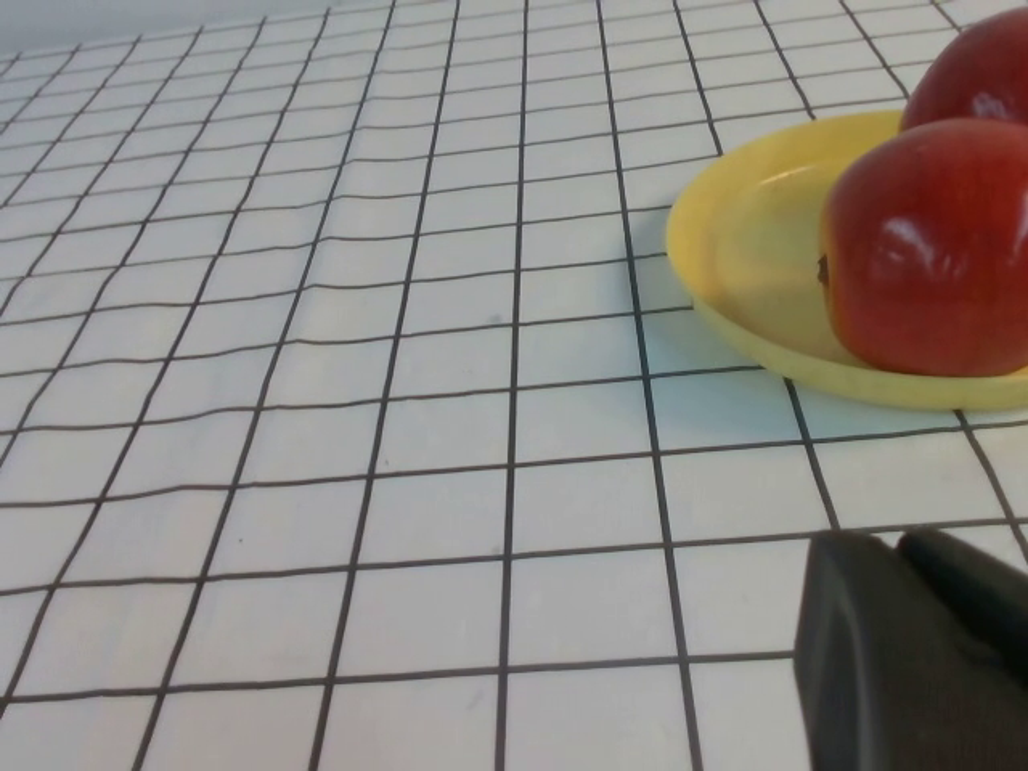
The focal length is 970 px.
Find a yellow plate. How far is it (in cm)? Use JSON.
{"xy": [739, 259], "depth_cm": 38.9}
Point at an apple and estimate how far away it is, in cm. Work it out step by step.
Location: (930, 248)
Edges: (924, 122), (924, 375)
Apparent size = 375 - 122 = 253 px
Actual size ≈ 7.5 cm
Distance from the camera = focal length · actual size / apparent size = 970 · 7.5 / 253 = 28.8 cm
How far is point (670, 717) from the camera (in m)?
0.242
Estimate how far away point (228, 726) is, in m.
0.261
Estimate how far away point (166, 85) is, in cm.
66.2
